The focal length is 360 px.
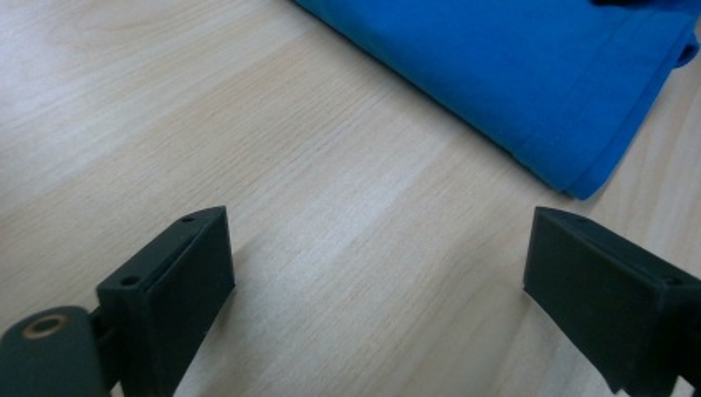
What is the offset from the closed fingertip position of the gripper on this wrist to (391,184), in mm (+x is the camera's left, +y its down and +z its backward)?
(-4, -12, -5)

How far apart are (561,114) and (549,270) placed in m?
0.06

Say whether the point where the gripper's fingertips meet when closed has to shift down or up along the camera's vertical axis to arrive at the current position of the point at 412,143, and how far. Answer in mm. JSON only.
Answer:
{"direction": "up", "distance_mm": 27}

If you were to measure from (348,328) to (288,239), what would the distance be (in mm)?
31

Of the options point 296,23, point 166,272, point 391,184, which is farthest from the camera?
point 296,23

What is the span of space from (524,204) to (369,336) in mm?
67

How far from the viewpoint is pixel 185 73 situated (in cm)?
13.9

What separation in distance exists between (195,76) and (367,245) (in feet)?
0.31

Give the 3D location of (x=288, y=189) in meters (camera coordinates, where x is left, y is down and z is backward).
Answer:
(0.020, -0.003, -0.116)

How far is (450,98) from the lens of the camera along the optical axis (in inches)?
5.16

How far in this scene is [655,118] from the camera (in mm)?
141

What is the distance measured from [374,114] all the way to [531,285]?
0.253 ft

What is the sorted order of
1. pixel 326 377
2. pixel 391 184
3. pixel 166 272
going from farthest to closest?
pixel 391 184, pixel 326 377, pixel 166 272

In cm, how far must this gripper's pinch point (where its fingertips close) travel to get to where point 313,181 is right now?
2.6

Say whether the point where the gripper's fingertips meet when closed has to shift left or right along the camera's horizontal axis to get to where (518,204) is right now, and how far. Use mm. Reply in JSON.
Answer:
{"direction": "right", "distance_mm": 46}

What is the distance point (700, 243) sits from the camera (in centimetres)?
11.4

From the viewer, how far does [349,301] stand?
9.9 cm

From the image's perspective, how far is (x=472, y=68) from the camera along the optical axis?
127 mm

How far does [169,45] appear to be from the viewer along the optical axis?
0.15 metres

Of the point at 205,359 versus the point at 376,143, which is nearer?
the point at 205,359

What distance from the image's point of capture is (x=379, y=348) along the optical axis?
9.4cm

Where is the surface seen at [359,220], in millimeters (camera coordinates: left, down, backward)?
(-3, 7, -112)

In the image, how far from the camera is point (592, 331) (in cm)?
6.9

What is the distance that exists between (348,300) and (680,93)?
16.4 centimetres

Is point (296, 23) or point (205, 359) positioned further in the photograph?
point (296, 23)

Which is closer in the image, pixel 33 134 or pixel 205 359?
pixel 205 359

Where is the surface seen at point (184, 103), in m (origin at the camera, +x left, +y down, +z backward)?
(0.061, -0.035, -0.132)
